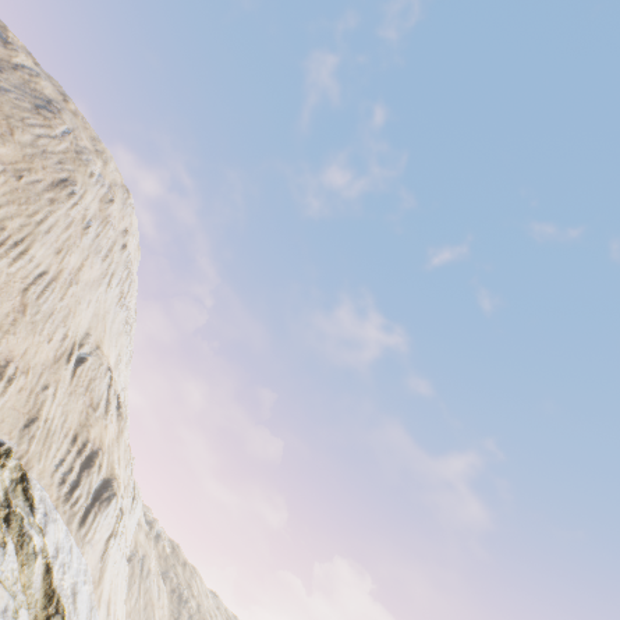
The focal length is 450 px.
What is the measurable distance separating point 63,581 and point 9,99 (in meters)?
56.8

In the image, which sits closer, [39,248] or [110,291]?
[39,248]

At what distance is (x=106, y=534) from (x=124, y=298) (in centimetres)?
4083

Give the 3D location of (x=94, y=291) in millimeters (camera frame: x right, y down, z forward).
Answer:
(-28723, -2105, 61820)

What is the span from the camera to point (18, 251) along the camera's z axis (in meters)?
45.5

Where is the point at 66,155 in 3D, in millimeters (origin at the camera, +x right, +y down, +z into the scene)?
(-31723, -19787, 61740)

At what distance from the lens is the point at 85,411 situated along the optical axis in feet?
162

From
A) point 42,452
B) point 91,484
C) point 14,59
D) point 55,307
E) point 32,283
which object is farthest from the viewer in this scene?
point 14,59

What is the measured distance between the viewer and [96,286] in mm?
62937

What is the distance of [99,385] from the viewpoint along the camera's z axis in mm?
54174

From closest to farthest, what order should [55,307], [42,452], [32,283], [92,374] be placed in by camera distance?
[42,452] → [32,283] → [55,307] → [92,374]

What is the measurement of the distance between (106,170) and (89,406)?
4224 cm

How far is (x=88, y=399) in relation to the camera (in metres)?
50.9

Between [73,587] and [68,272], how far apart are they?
4355 cm

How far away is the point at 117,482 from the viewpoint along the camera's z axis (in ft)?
157

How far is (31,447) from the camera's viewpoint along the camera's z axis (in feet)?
125

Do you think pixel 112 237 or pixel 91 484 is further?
pixel 112 237

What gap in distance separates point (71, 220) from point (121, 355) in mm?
23837

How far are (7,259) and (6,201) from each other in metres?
6.62

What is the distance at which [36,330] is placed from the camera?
45.1m

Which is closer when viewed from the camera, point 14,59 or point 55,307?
point 55,307

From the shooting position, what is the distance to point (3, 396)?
37067 millimetres

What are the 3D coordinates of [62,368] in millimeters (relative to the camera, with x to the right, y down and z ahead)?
(-25420, 6211, 47522)
